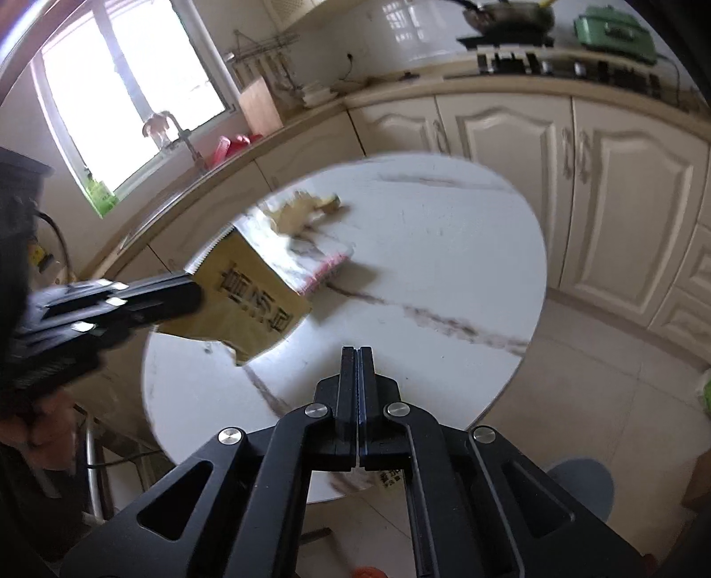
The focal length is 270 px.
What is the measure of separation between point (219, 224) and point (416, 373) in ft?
2.64

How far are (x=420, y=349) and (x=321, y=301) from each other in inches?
3.72

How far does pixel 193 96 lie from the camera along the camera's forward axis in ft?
3.42

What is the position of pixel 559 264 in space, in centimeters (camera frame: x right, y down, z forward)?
(67.7, -7.7, 72.0)

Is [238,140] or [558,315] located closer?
[558,315]

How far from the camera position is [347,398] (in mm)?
88

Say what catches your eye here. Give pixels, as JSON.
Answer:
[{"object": "grey stool", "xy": [582, 490]}]

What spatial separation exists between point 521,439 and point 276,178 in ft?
3.66

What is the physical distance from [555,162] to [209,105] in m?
1.61

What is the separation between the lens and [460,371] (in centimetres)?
14.1

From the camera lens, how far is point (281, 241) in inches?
12.82

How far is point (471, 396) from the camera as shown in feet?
0.42

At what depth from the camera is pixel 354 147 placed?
1.00 m

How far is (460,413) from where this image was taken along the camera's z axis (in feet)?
0.40

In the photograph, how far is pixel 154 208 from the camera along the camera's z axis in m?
1.01

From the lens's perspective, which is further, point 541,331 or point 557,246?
point 541,331

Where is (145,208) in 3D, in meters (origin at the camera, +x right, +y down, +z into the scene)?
(-0.984, -0.375, 0.989)

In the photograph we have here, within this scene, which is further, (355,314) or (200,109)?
(200,109)
